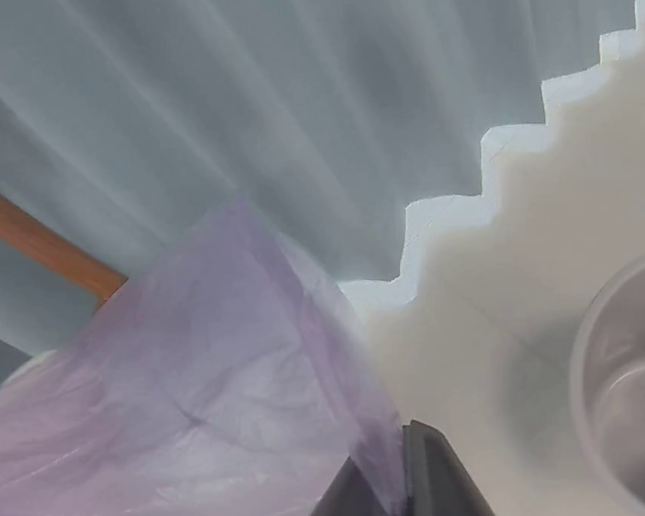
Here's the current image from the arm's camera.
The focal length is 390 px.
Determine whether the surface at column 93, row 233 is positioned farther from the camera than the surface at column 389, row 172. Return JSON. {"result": false}
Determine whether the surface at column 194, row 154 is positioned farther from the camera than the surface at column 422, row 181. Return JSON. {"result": false}
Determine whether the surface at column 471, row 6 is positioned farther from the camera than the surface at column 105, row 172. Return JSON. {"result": true}
